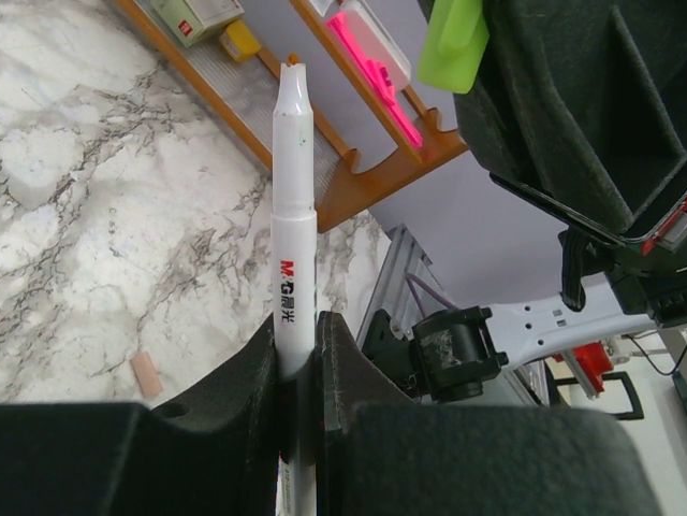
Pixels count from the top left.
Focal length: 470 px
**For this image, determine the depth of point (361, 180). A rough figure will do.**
583 mm

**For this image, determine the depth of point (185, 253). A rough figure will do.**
398 mm

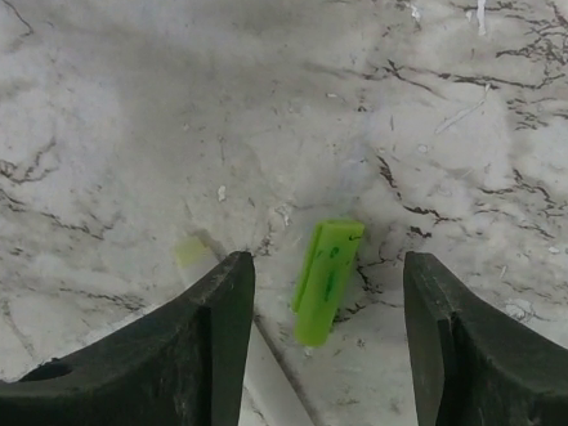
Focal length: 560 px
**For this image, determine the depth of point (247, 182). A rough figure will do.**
178 mm

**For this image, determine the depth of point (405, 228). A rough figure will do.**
168 mm

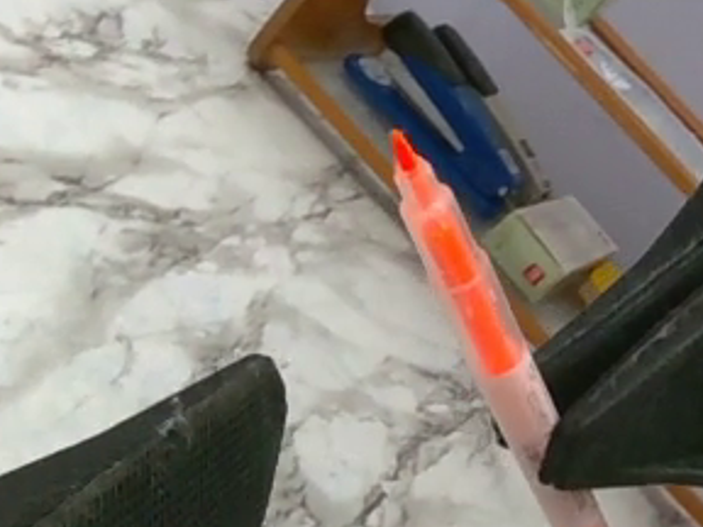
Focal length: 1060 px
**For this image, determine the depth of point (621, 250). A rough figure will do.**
819 mm

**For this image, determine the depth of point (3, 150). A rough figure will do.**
506 mm

